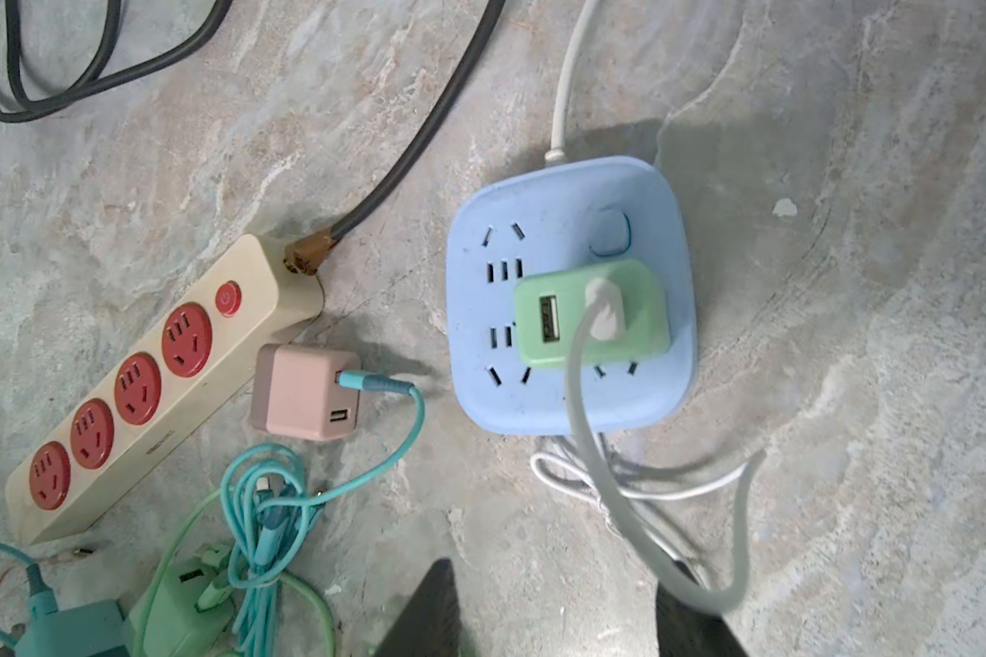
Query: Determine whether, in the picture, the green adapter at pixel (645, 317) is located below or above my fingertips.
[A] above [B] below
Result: A
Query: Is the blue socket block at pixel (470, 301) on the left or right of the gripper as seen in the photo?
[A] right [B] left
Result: B
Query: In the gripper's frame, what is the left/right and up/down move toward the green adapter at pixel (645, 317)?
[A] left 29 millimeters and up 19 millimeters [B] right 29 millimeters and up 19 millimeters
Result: B
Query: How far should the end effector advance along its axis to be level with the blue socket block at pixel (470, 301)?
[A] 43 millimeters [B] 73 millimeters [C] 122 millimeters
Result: C
